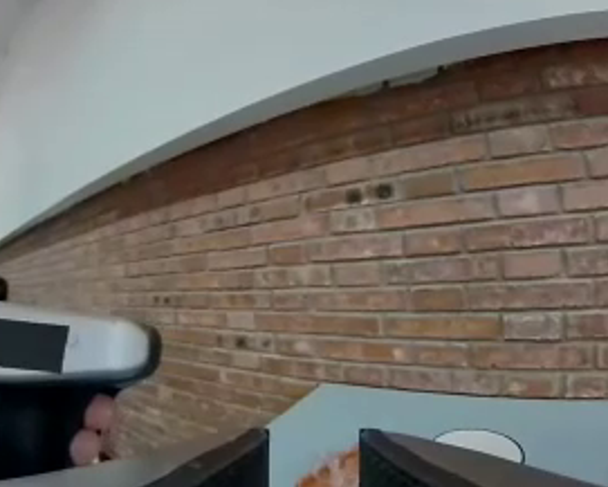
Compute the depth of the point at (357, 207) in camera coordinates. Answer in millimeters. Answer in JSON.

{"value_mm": 743}

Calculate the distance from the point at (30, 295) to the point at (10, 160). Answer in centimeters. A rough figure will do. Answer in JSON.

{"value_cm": 97}

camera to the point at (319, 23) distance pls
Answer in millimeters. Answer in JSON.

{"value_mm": 631}

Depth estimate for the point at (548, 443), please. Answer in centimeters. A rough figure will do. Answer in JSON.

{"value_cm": 40}

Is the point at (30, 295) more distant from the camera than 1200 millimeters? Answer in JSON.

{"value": true}

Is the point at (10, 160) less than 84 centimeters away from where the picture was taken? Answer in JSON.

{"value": false}

